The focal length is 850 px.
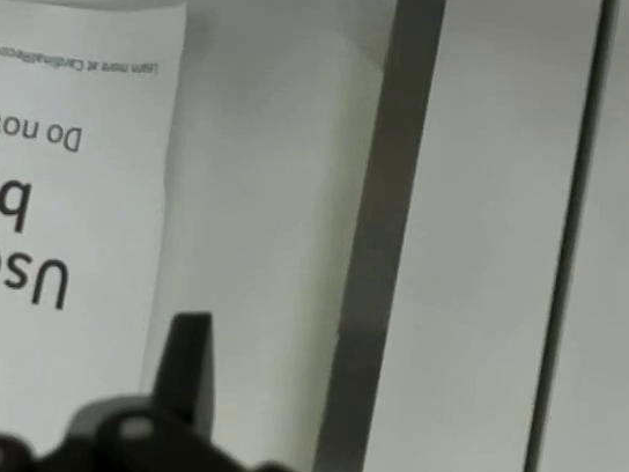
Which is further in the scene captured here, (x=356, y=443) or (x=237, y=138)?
(x=237, y=138)

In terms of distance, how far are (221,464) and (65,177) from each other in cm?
14.9

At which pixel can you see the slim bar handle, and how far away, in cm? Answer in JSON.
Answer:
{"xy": [382, 248], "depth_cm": 21.1}

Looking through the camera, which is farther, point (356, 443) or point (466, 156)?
point (466, 156)

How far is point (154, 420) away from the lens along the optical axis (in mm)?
115

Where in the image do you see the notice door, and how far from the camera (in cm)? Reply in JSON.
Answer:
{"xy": [274, 177], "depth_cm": 23.6}

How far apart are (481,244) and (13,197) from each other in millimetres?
131

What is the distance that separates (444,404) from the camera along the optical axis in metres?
0.232

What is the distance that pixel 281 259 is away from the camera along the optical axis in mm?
234

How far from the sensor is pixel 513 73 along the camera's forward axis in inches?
9.52

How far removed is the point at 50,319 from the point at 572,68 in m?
0.161

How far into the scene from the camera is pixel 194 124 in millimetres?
237

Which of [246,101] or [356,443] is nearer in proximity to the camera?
[356,443]

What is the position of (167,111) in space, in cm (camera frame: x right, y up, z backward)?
(-4.2, 3.5, -23.7)

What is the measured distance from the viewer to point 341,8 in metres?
0.242

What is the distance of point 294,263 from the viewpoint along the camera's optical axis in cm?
23.4

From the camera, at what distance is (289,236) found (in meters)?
0.235

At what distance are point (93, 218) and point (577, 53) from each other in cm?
14.3

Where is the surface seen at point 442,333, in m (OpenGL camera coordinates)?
(0.035, -0.027, -0.234)
